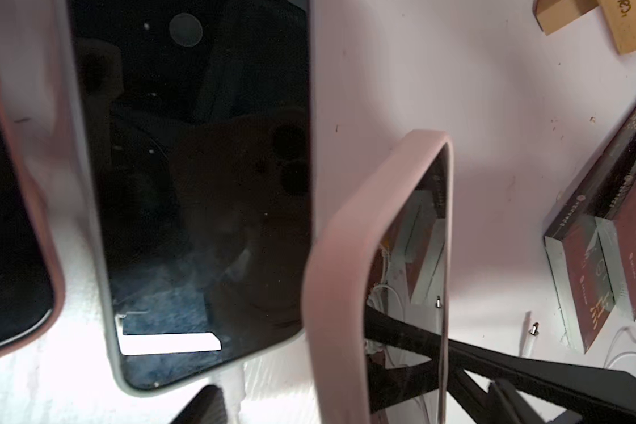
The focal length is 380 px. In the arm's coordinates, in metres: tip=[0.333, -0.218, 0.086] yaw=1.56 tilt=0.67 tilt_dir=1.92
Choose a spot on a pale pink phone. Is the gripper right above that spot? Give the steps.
Pale pink phone: at (399, 206)
Where the gripper would land: (251, 287)
Gap right in the image ≈ 0.006 m
Gap up in the image ≈ 0.047 m
Image right, in the arm's axes = (cos(yaw), sin(yaw)) = (cos(1.56), sin(1.56)) = (0.011, 1.000)
Image up, in the arm's axes = (-sin(yaw), cos(yaw)) = (-1.000, 0.011)
Move = gap right × image right + gap up × image up = 0.006 × (0.011, 1.000) + 0.047 × (-1.000, 0.011) = (-0.047, 0.007) m
Target = tip + move = (0.333, -0.218) + (-0.047, 0.007) = (0.286, -0.211) m
Distance to move = √((-0.047)² + 0.007²) = 0.048 m
Lined up (within 0.02 m)? 0.048 ≥ 0.02, so no
